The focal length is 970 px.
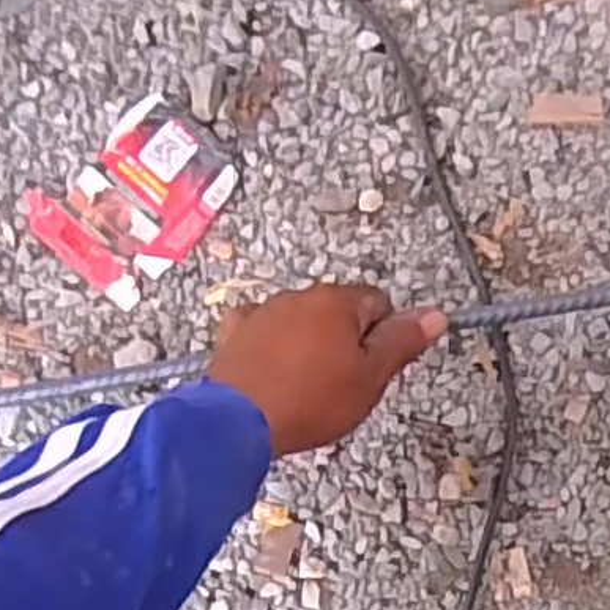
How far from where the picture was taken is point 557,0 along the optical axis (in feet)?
1.969

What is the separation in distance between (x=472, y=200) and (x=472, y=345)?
0.088 m

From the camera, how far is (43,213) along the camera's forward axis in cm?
62.2

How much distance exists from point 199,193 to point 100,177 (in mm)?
62

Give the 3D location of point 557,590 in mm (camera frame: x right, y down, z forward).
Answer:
(145, 164, 533)

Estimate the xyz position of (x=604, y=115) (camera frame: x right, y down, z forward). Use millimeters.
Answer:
(179, -112, 584)

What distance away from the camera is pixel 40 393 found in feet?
1.705

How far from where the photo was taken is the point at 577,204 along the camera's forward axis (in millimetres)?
579

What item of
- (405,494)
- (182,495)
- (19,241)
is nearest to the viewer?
(182,495)

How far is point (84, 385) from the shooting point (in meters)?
0.523

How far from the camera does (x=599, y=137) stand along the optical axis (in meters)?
0.582

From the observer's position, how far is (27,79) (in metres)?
0.649

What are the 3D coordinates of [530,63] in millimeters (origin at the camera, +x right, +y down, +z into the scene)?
(136, -143, 595)

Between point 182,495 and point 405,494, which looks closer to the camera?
point 182,495

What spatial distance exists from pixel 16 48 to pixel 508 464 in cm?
39.6

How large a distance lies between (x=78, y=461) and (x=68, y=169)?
1.046ft

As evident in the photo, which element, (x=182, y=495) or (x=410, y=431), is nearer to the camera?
(x=182, y=495)

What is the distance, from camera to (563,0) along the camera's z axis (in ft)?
1.967

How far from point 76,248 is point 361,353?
23.9 cm

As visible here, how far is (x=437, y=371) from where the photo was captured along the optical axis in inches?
22.44

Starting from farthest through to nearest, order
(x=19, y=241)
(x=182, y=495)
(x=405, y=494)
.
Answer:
(x=19, y=241)
(x=405, y=494)
(x=182, y=495)

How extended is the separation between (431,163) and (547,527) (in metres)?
0.228
